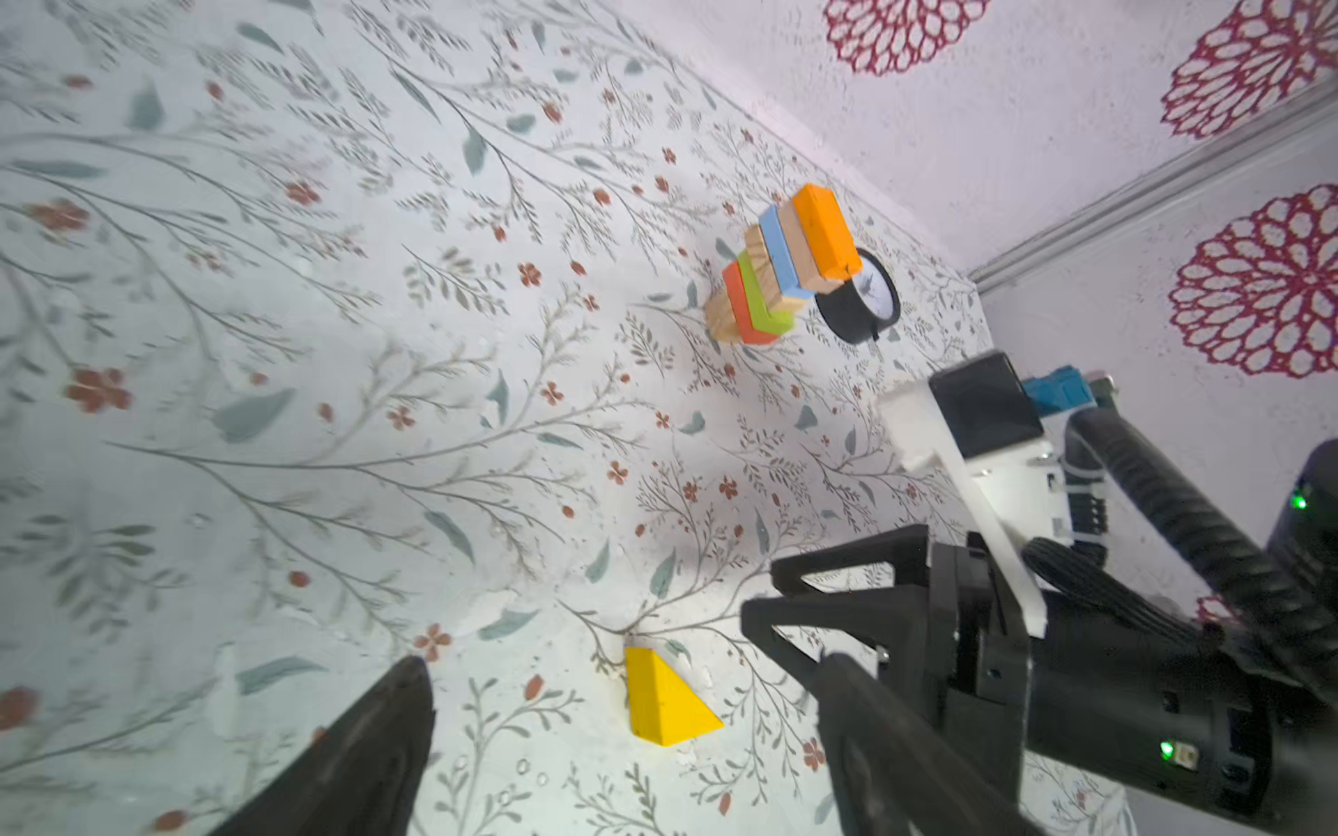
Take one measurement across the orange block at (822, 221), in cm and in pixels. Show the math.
True size ≈ 6.4 cm
Opposite edges: (807, 184), (846, 280)
Apparent size = √((846 − 807)² + (280 − 184)²) = 104 px
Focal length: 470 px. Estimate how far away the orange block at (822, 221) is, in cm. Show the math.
Depth = focal length × true size ÷ apparent size = 470 × 6.4 ÷ 104 = 28.9 cm
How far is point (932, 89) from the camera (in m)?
0.56
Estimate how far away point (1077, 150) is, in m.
0.61
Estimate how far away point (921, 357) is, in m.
0.58
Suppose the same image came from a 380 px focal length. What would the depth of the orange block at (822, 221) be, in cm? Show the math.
Depth = focal length × true size ÷ apparent size = 380 × 6.4 ÷ 104 = 23.4 cm
